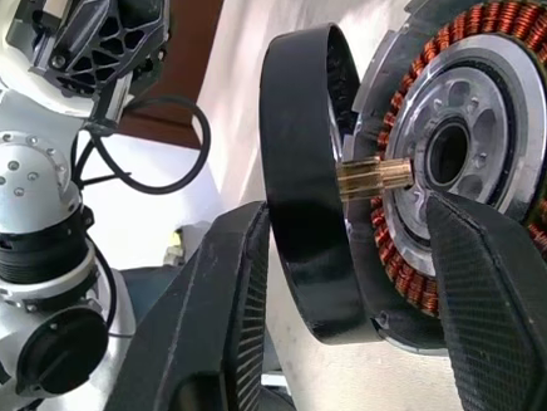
Of pixel (501,358) and the spoked rotor at (305,244), which one is farther from the camera?
[A] the spoked rotor at (305,244) [B] pixel (501,358)
=> [A] the spoked rotor at (305,244)
Can you tell how far pixel (410,4) is from the camera?
[A] 0.139 meters [B] 0.084 meters
=> [A] 0.139 meters
Nearer to camera: pixel (227,241), or pixel (57,128)?
[A] pixel (227,241) [B] pixel (57,128)
=> [A] pixel (227,241)
which one is more distant pixel (13,3) or pixel (207,267)
[A] pixel (13,3) [B] pixel (207,267)
=> [A] pixel (13,3)
Compute the depth of pixel (494,378) in camera coordinates.
[A] 0.067 meters [B] 0.035 meters [C] 0.010 meters [D] 0.018 meters
=> [A] 0.067 meters
If you stretched a string from the spoked rotor at (305,244) straight to pixel (57,128), how long would it be?
[A] 0.216 meters [B] 0.793 meters [C] 0.414 meters
=> [A] 0.216 meters
